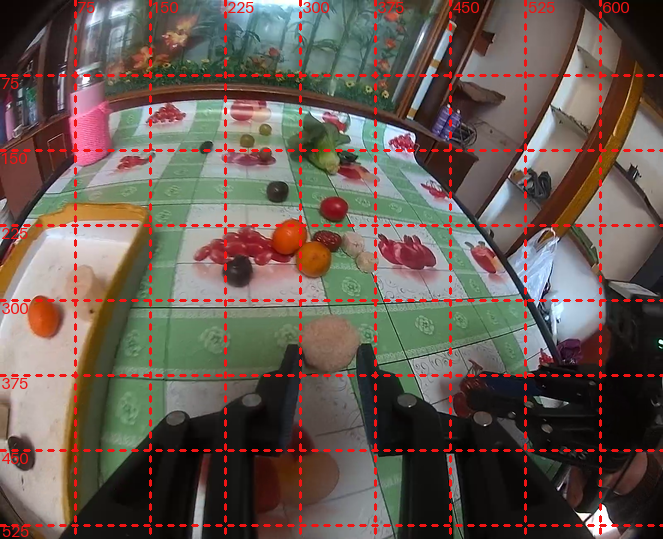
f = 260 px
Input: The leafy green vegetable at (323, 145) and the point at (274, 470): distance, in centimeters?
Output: Approximately 41.7 cm
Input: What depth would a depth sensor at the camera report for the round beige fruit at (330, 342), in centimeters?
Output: Approximately 12.1 cm
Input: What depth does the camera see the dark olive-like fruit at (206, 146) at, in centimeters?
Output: Approximately 32.9 cm
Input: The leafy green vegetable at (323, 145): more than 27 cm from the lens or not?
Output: Yes
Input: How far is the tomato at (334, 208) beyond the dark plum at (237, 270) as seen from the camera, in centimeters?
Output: Approximately 8.7 cm
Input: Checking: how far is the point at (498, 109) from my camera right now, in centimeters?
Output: Approximately 104.4 cm
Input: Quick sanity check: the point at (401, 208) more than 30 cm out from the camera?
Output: Yes
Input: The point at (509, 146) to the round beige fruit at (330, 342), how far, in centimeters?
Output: Approximately 169.1 cm
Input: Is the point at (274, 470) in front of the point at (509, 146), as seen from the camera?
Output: Yes
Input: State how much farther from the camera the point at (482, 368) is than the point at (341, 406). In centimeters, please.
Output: Approximately 5.6 cm
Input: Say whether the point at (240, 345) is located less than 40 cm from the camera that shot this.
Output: Yes
